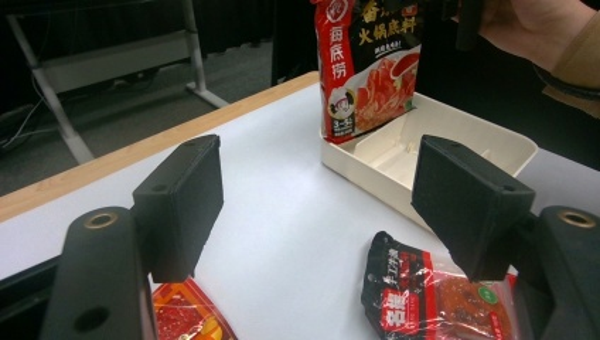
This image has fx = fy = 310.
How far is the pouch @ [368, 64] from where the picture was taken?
It's 376 mm away.
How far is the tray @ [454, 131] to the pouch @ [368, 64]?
I'd say 154 mm.
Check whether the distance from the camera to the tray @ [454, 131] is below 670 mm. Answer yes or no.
yes
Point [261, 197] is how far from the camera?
It's roughly 395 mm from the lens.
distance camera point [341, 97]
It's roughly 383 mm from the lens.
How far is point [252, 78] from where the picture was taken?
Point [252, 78] sits about 2179 mm away.
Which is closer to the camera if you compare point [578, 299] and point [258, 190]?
Going with point [578, 299].
